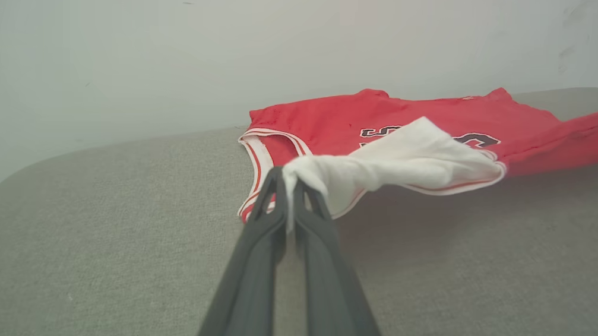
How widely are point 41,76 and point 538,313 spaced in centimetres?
75.6

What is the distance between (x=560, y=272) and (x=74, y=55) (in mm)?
721

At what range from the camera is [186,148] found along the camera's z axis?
1.314 feet

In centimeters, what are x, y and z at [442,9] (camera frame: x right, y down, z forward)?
(28.7, -31.7, 55.1)

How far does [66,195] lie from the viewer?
0.331 metres

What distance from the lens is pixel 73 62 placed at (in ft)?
1.638

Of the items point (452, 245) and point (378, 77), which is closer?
point (452, 245)

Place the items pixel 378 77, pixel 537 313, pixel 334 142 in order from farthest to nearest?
pixel 378 77 > pixel 334 142 > pixel 537 313

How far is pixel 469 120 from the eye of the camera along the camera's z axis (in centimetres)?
40.6

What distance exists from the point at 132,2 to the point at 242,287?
566 millimetres

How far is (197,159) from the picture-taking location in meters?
0.370

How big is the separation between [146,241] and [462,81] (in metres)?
0.702

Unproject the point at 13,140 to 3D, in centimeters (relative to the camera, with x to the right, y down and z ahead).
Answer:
(-57.7, -5.4, 56.2)

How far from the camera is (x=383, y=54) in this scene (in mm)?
584

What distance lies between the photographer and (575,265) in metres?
0.226

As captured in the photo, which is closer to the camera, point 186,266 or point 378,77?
point 186,266

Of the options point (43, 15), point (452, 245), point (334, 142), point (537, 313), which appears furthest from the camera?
point (43, 15)

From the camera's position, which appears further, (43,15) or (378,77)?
(378,77)

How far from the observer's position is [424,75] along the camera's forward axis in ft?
2.062

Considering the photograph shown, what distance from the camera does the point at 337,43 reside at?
0.554 metres

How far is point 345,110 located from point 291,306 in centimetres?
28.3

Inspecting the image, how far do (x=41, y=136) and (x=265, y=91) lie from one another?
463mm

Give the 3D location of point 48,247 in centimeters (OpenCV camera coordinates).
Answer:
(-23.7, 7.5, 26.9)
